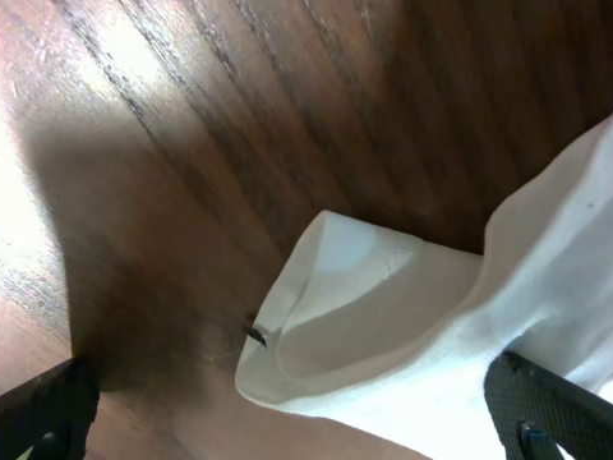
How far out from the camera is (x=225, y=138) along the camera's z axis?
66 millimetres

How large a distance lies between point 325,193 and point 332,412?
53mm

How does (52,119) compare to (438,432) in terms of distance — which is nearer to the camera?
(52,119)

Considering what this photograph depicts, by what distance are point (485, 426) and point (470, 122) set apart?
80 mm

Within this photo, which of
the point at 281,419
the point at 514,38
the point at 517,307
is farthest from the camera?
the point at 281,419

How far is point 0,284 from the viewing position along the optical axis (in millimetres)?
79

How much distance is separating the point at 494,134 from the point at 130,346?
84 millimetres

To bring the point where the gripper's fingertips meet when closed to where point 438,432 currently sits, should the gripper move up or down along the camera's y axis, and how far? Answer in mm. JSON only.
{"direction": "down", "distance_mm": 18}

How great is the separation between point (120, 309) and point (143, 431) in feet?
0.141

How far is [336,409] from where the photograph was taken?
94mm

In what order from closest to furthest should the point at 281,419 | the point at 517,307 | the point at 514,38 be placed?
the point at 514,38 < the point at 517,307 < the point at 281,419

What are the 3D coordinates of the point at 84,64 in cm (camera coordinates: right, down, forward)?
(-3.2, -2.4, 5.9)

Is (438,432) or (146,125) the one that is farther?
(438,432)

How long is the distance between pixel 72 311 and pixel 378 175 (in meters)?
0.067

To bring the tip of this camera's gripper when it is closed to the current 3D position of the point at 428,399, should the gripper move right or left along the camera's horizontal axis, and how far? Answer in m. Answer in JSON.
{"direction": "right", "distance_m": 0.032}

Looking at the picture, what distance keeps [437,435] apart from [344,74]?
93 millimetres

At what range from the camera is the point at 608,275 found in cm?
8.0

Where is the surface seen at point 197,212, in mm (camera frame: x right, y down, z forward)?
(-19, -3, 73)

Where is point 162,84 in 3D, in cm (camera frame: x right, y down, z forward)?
(-2.2, -2.2, 6.1)

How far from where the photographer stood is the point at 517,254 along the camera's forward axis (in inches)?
2.97

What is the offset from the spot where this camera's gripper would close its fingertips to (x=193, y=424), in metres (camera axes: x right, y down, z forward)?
(-0.025, 0.017, 0.011)

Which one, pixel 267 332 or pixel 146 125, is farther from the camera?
pixel 267 332

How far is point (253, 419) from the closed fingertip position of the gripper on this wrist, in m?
0.020

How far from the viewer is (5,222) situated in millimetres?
72

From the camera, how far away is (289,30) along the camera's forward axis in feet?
0.191

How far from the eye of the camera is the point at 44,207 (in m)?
0.071

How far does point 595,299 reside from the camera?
0.082 m
